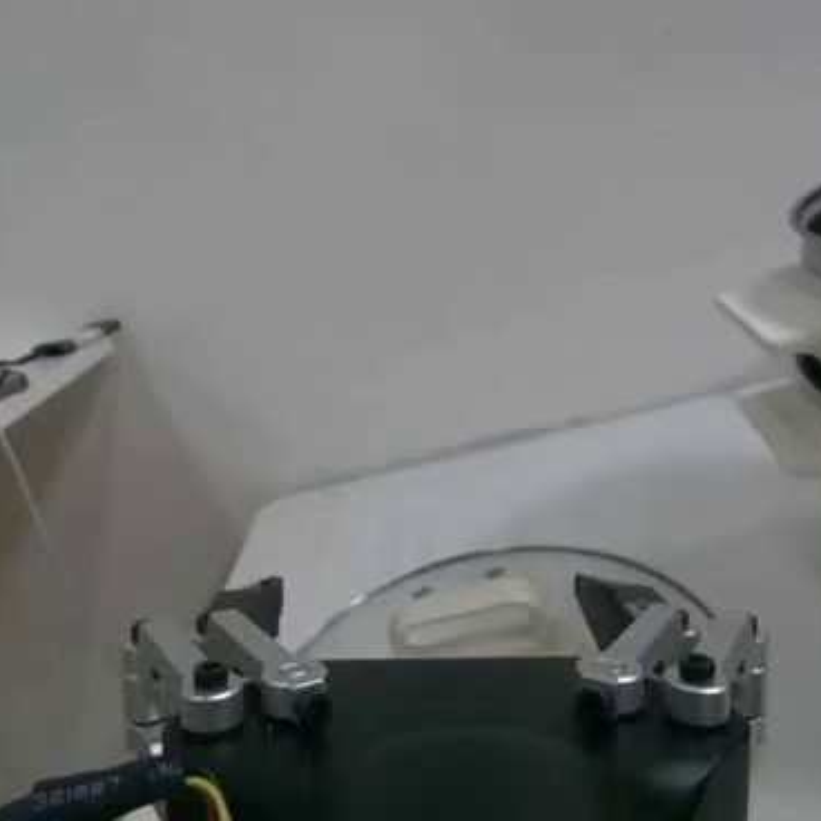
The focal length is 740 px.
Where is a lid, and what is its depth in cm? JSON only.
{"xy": [487, 603], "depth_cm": 39.4}
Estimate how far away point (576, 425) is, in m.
0.722
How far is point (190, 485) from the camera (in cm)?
77.6
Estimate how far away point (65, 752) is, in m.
0.921
